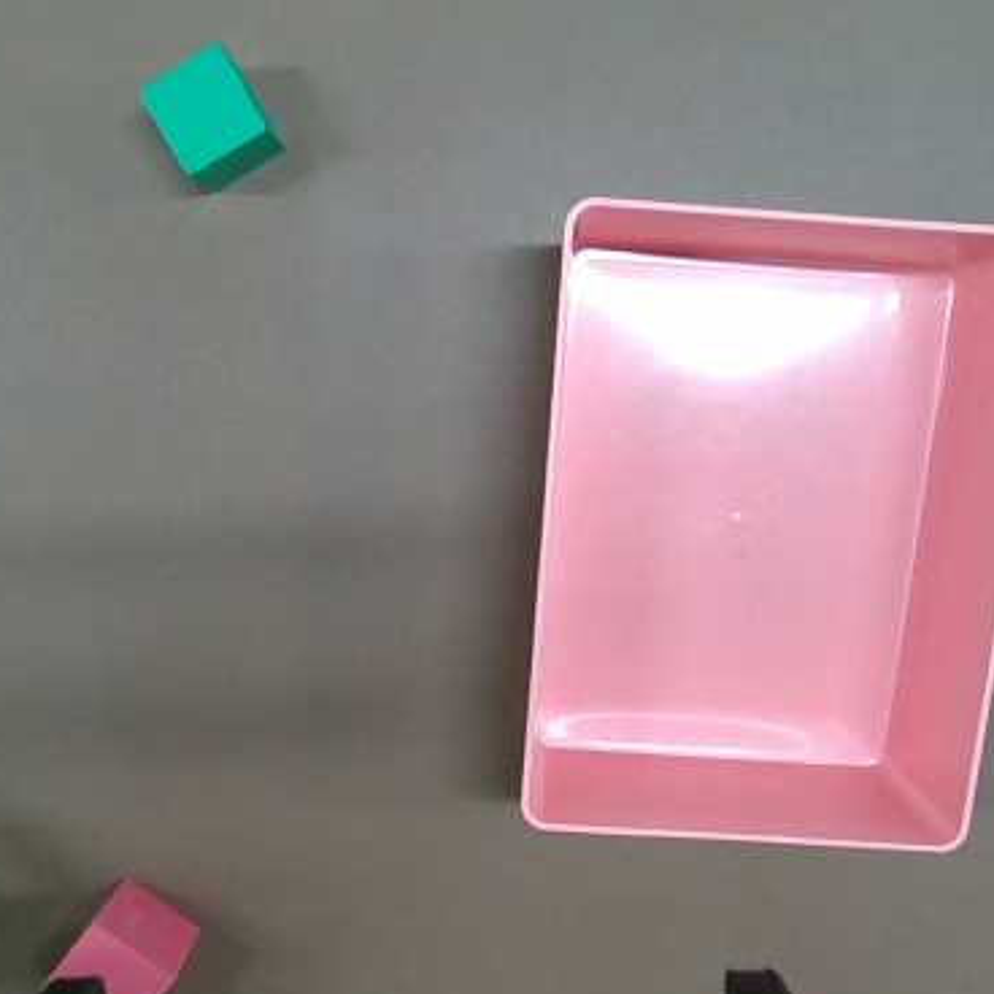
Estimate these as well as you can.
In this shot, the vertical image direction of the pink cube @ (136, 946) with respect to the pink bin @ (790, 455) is down.
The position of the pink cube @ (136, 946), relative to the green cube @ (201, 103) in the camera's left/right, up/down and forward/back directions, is 6.9cm to the left, 46.2cm down and 10.7cm forward.
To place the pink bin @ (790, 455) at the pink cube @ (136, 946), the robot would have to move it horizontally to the left in the image.
